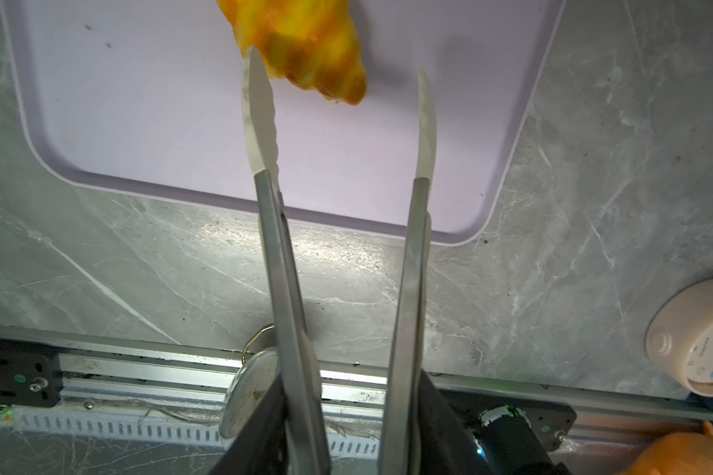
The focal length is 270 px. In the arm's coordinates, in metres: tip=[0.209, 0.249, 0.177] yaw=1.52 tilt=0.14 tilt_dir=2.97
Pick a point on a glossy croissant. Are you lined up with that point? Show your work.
Glossy croissant: at (302, 45)
Where the gripper would land: (343, 229)
Gap right in the picture ≈ -0.026 m
Gap up in the picture ≈ 0.127 m
Picture right, in the arm's axes = (cos(yaw), sin(yaw)) = (cos(1.52), sin(1.52)) = (0.051, 0.999)
Picture up, in the arm's axes = (-sin(yaw), cos(yaw)) = (-0.999, 0.051)
Move = gap right · picture right + gap up · picture up = -0.026 · (0.051, 0.999) + 0.127 · (-0.999, 0.051) = (-0.128, -0.019) m
New position = tip + move = (0.209, 0.249) + (-0.128, -0.019) = (0.081, 0.230) m
Distance to move = √((-0.128)² + (-0.019)²) = 0.129 m
Lined up (within 0.02 m)? 0.129 ≥ 0.02, so no
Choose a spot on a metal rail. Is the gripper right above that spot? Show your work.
Metal rail: at (138, 370)
Where the gripper would land: (343, 229)
Gap right in the picture ≈ -0.225 m
Gap up in the picture ≈ -0.152 m
Picture right, in the arm's axes = (cos(yaw), sin(yaw)) = (cos(1.52), sin(1.52)) = (0.051, 0.999)
Picture up, in the arm's axes = (-sin(yaw), cos(yaw)) = (-0.999, 0.051)
Move = gap right · picture right + gap up · picture up = -0.225 · (0.051, 0.999) + (-0.152) · (-0.999, 0.051) = (0.140, -0.233) m
New position = tip + move = (0.209, 0.249) + (0.140, -0.233) = (0.349, 0.016) m
Distance to move = √(0.140² + (-0.233)²) = 0.272 m
Lined up (within 0.02 m)? 0.272 ≥ 0.02, so no
